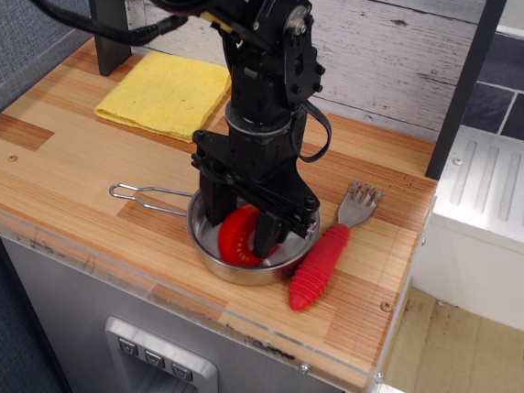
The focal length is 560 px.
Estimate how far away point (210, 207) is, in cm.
39.8
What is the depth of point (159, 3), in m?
0.224
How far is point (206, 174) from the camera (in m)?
0.380
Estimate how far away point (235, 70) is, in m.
0.311
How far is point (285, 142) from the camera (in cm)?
34.9
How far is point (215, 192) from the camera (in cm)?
38.8
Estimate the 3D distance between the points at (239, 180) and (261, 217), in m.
0.028
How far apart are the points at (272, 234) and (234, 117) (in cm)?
8.4
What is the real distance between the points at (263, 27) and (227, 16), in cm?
2.1
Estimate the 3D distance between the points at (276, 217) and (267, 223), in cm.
0.9
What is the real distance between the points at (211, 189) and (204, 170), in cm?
1.4
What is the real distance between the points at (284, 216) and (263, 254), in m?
0.042
